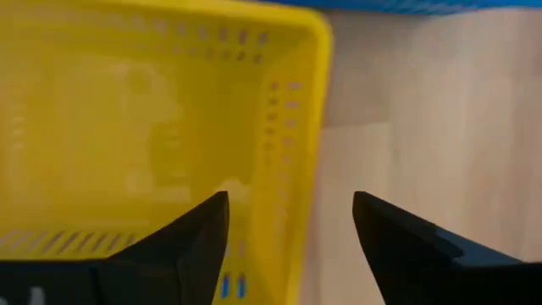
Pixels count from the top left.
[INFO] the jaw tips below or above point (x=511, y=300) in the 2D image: above
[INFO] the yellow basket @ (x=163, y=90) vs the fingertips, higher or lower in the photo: higher
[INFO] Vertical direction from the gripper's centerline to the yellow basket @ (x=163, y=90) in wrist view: up
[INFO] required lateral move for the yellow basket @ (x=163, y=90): left
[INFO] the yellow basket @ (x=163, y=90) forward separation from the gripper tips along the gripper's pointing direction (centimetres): 4.2
